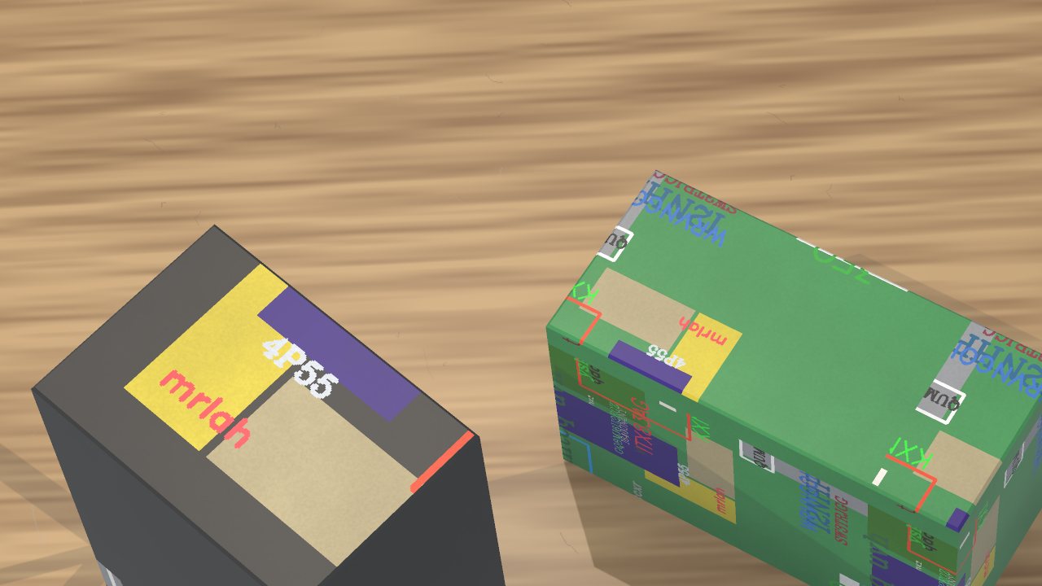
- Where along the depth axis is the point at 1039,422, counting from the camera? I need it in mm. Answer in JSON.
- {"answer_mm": 946}
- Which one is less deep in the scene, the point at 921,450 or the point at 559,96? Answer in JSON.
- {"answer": "point at 921,450"}
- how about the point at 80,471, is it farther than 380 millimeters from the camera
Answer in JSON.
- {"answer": true}
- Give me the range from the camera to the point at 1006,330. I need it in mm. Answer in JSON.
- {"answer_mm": 1032}
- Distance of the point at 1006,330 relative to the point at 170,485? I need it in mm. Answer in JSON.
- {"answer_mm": 294}
